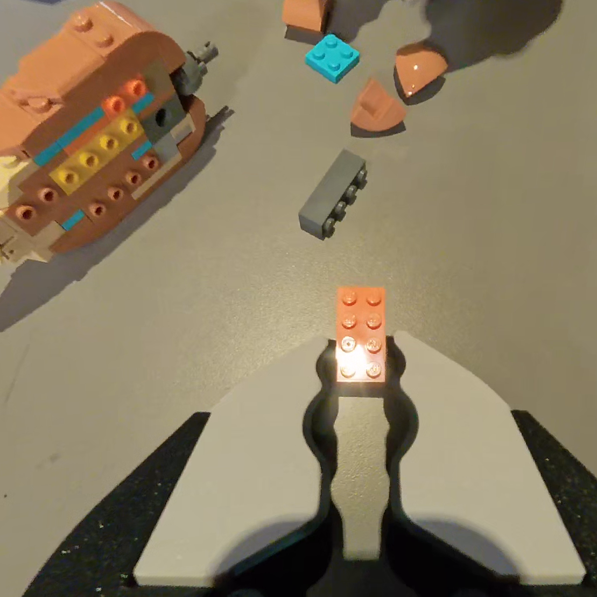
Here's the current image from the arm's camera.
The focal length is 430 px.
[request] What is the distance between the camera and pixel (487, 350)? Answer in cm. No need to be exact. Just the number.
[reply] 14
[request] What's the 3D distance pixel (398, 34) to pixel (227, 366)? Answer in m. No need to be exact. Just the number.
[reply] 0.16
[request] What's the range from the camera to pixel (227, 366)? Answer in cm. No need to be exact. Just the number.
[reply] 15
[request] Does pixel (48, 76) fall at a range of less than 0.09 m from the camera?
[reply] No.
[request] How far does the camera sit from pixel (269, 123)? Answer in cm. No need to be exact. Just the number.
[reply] 19
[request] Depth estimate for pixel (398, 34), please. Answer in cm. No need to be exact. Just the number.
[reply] 20
